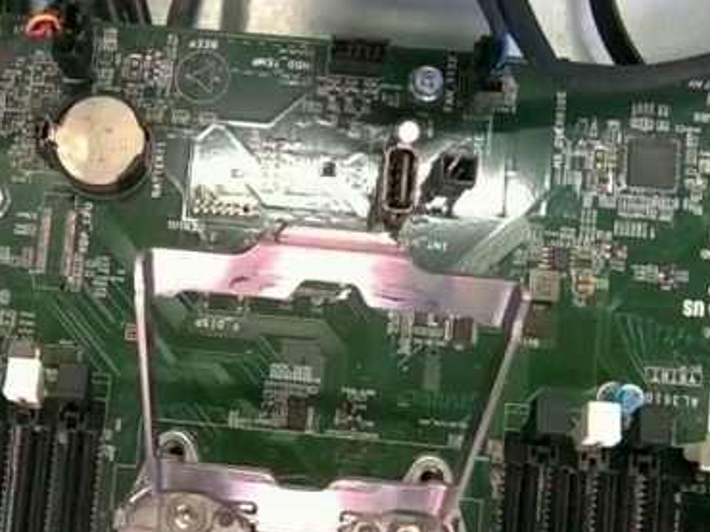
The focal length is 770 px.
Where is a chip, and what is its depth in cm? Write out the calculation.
Position in the image: (649, 156)
Opposite edges: (626, 164), (676, 164)
Size in the image = 676 − 626 = 50 px
True size ≈ 1.1 cm
Distance = focal length × true size ÷ size in the image = 770 × 1.1 ÷ 50 = 16.9 cm
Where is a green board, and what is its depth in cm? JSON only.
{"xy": [611, 196], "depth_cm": 16.9}
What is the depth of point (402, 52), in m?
0.172
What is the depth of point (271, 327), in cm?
16.8
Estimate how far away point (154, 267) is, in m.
0.116
